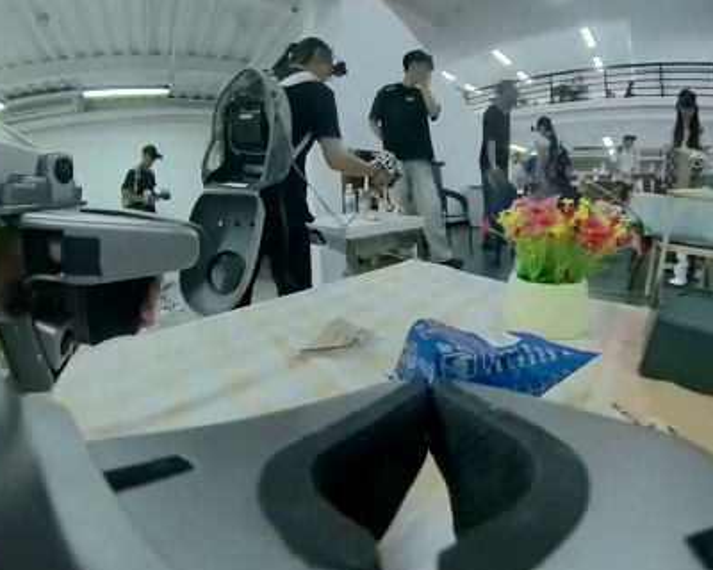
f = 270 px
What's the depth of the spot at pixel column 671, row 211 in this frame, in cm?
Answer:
Approximately 72.9 cm.
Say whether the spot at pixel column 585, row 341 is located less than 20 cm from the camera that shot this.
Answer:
No
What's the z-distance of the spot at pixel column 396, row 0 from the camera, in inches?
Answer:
The depth is 172.0 in.
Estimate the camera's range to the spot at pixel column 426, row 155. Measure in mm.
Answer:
Depth: 1898 mm.
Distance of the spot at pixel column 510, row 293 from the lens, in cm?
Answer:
34.3 cm.
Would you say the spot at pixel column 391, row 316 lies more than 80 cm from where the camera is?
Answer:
No
